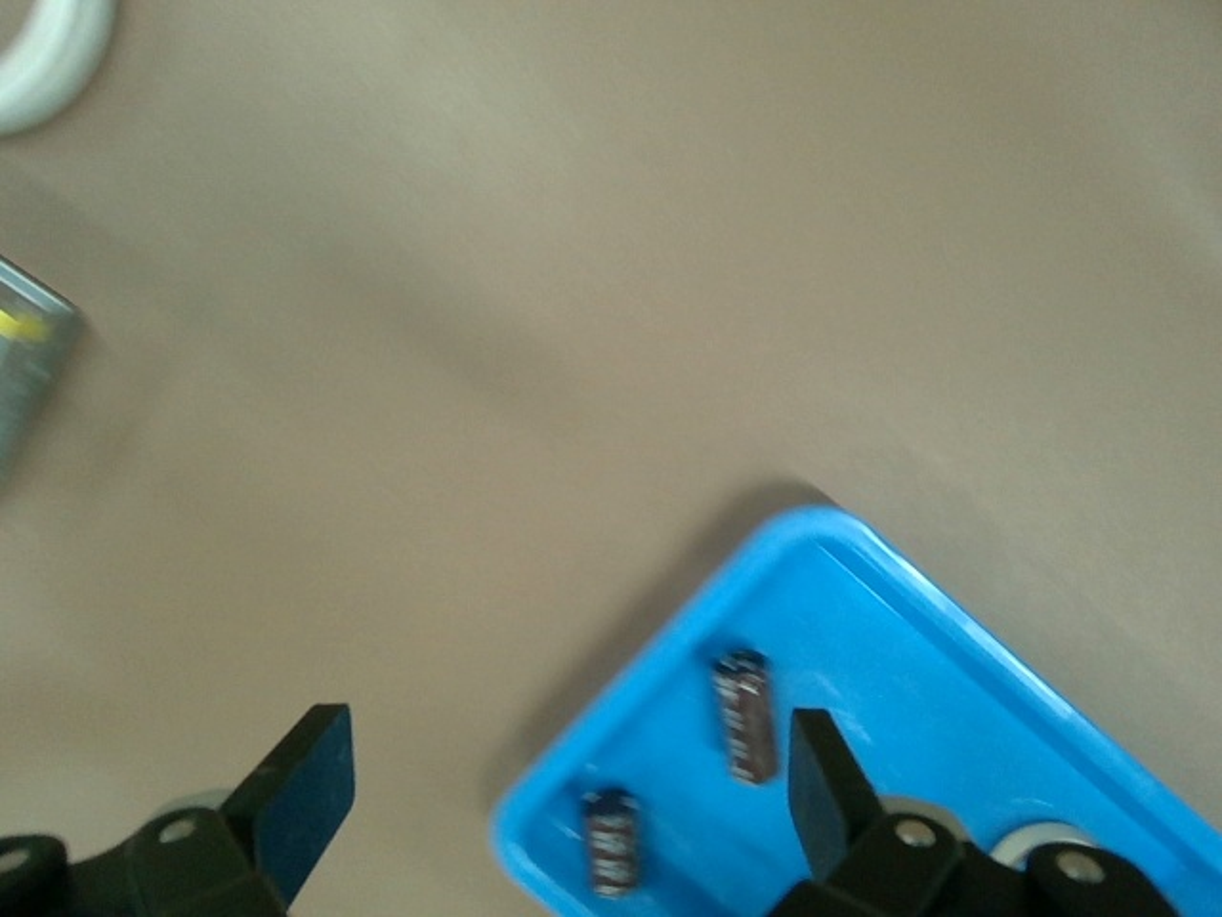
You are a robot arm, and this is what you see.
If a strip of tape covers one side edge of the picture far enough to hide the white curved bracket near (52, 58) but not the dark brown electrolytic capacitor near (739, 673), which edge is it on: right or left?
left
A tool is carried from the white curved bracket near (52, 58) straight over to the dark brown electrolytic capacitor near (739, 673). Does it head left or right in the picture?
right
